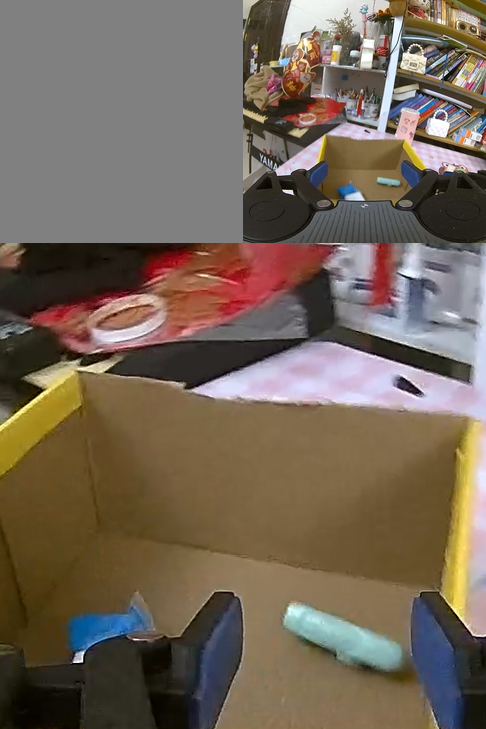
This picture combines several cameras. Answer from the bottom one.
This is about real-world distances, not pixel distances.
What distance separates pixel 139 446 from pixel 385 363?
36.3cm

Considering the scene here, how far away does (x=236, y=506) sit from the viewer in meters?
0.40

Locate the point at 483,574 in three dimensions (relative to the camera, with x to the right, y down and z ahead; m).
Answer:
(0.149, 0.057, 0.402)

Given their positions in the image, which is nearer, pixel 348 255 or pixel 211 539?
pixel 211 539

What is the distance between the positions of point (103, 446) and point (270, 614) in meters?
0.14

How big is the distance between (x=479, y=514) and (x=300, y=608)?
17.3 cm

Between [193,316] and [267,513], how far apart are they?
34.3 centimetres

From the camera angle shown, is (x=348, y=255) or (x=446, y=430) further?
(x=348, y=255)

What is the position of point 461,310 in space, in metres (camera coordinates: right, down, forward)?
(0.261, -0.211, 0.765)

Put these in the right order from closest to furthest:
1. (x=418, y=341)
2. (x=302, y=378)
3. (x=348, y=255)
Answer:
(x=302, y=378), (x=418, y=341), (x=348, y=255)

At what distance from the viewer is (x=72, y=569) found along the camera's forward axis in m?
0.42

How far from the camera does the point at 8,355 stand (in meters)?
0.64

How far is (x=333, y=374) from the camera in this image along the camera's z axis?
66.4 centimetres

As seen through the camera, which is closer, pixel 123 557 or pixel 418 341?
pixel 123 557

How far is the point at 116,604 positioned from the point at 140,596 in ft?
0.09

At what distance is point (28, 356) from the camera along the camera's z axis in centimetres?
65.4

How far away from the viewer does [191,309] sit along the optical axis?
2.264ft

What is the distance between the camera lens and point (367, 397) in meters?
0.62

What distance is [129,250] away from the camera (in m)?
0.78

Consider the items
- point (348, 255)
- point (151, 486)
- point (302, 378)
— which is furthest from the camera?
point (348, 255)

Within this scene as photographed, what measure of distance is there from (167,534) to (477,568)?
19.9 cm

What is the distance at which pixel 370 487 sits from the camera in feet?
1.20

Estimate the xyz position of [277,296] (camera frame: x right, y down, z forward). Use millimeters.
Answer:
(34, -197, 687)
